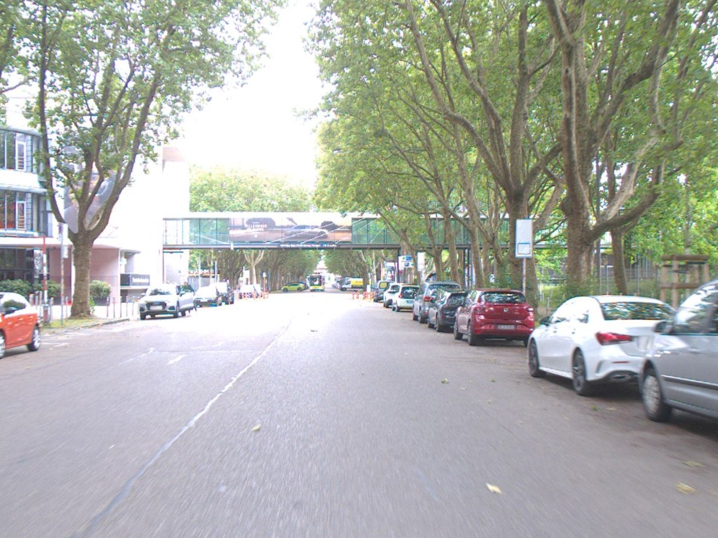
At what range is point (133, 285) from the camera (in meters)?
75.4

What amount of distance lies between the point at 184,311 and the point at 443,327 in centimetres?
1795

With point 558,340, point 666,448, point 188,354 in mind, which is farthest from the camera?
point 188,354

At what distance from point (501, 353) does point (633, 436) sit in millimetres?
11648

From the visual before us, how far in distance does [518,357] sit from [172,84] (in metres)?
26.9

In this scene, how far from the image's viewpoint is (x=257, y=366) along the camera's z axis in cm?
1722

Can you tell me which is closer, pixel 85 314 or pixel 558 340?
pixel 558 340

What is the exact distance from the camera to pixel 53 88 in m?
45.1

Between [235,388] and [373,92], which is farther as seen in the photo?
[373,92]

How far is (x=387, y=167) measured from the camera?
57.2 m

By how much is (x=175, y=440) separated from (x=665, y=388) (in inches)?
224

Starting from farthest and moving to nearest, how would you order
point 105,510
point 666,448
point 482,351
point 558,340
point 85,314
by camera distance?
point 85,314 → point 482,351 → point 558,340 → point 666,448 → point 105,510

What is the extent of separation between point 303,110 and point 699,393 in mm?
34566

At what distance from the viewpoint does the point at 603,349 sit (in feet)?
42.5

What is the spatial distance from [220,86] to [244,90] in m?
2.36

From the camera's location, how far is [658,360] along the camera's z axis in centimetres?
1074

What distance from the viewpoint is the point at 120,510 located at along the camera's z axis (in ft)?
20.5

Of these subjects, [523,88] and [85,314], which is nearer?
[523,88]

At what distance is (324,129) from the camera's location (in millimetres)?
51364

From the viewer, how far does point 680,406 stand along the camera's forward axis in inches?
411

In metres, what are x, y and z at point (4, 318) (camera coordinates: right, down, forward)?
(-7.91, 1.05, 20.33)

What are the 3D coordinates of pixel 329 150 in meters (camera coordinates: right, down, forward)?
(-1.68, -6.45, 52.22)

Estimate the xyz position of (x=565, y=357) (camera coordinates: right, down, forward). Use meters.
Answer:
(3.27, 1.33, 14.40)
